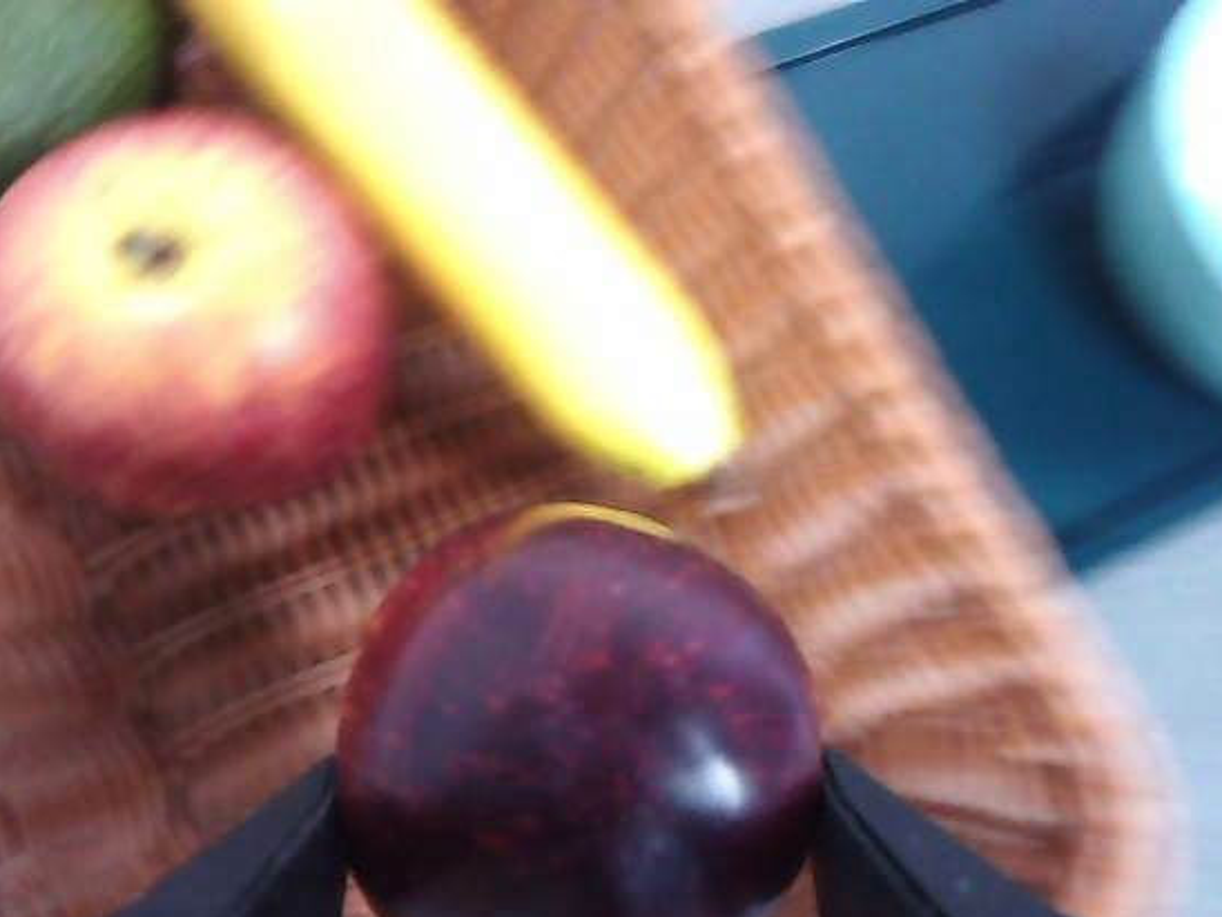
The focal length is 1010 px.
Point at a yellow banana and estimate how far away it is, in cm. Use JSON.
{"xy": [489, 248], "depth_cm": 19.9}
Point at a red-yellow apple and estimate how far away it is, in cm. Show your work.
Location: (177, 302)
Edges: (28, 441), (333, 191)
Apparent size = sqrt((333 - 28)^2 + (441 - 191)^2) = 394 px
True size ≈ 6.7 cm
Distance from the camera = focal length * true size / apparent size = 1010 * 6.7 / 394 = 17.2 cm
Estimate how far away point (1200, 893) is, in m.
0.238
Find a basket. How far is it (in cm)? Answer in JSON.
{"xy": [968, 672], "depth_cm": 19.0}
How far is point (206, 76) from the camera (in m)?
0.209
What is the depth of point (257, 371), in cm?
16.6
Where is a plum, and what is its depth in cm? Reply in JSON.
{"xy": [578, 748], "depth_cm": 9.7}
